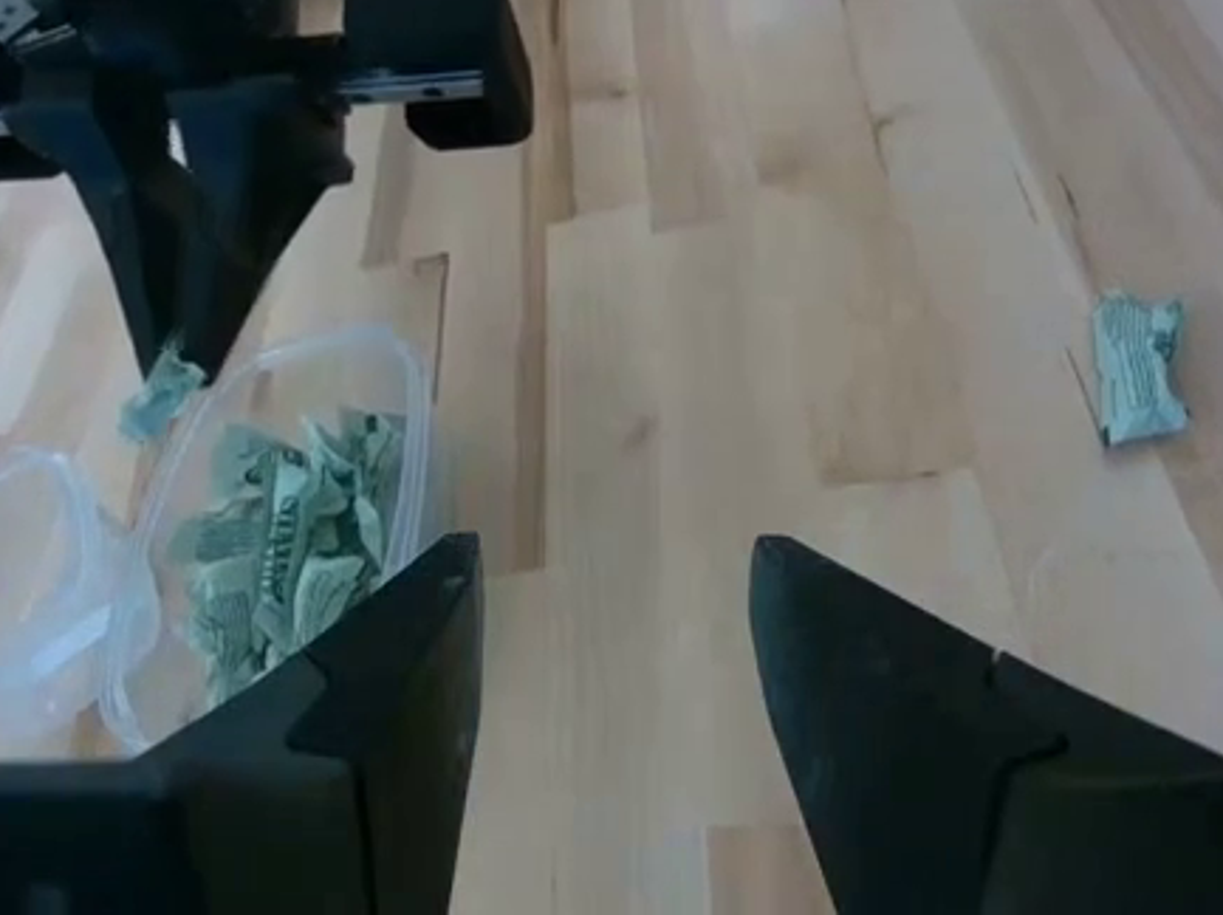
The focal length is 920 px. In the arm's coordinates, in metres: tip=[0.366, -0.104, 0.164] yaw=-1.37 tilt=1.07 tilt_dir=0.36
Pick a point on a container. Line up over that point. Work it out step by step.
Container: at (343, 379)
Spot straight below the gripper: (751, 882)
Error right in the image ≈ -0.134 m
Error up in the image ≈ 0.192 m
Image right, in the arm's axes = (cos(yaw), sin(yaw)) = (cos(-1.37), sin(-1.37)) = (0.199, -0.980)
Image up, in the arm's axes = (-sin(yaw), cos(yaw)) = (0.980, 0.199)
Move = error right · image right + error up · image up = -0.134 · (0.199, -0.980) + 0.192 · (0.980, 0.199) = (0.161, 0.170) m
New position = tip + move = (0.366, -0.104) + (0.161, 0.170) = (0.527, 0.066) m
Length of the move = √(0.161² + 0.170²) = 0.234 m
Lined up before the move (within 0.02 m)? 0.234 ≥ 0.02, so no
